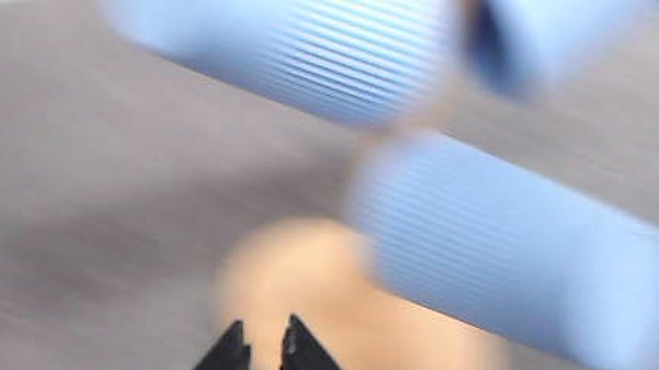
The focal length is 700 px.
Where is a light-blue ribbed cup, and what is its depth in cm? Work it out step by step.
Position in the image: (474, 237)
Edge pixels: (497, 332), (559, 185)
Size in the image = sqrt((559 - 497)^2 + (332 - 185)^2) = 160 px
True size: about 6.3 cm
Depth = focal length * true size / size in the image = 700 * 6.3 / 160 = 27.6 cm
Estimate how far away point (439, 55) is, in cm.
28.2
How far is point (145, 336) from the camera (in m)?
0.411
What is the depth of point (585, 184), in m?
0.579
